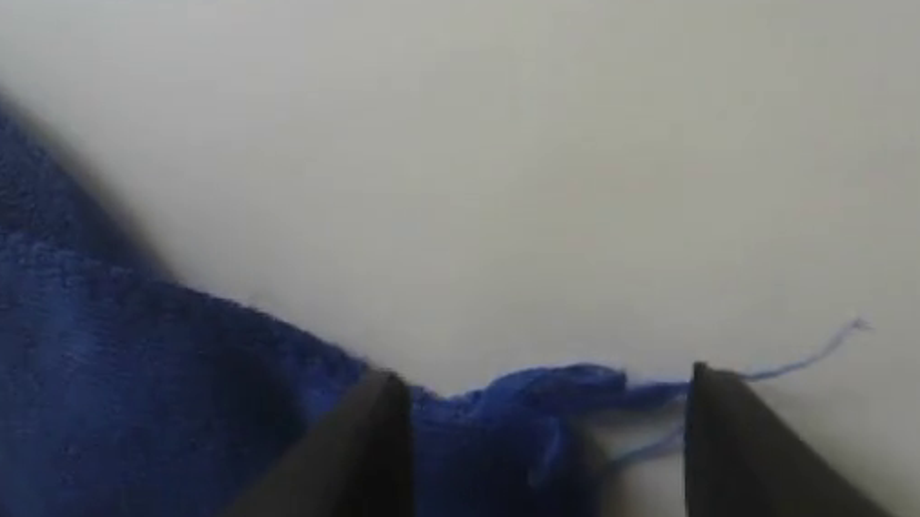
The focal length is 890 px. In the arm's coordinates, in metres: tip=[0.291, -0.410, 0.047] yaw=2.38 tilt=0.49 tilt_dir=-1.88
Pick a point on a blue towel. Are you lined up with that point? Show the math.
Blue towel: at (119, 435)
Where the gripper would land: (566, 419)
Gap right in the picture ≈ -0.069 m
Gap up in the picture ≈ -0.003 m
Picture right, in the arm's axes = (cos(yaw), sin(yaw)) = (cos(2.38), sin(2.38)) = (-0.724, 0.690)
Picture up, in the arm's axes = (-sin(yaw), cos(yaw)) = (-0.690, -0.724)
Move = gap right * picture right + gap up * picture up = -0.069 * (-0.724, 0.690) + (-0.003) * (-0.690, -0.724) = (0.052, -0.045) m
Goal = tip + move = (0.291, -0.410) + (0.052, -0.045) = (0.343, -0.455) m
Distance to move = sqrt(0.052^2 + (-0.045)^2) = 0.069 m
Lined up (within 0.02 m)? 0.069 >= 0.02, so no
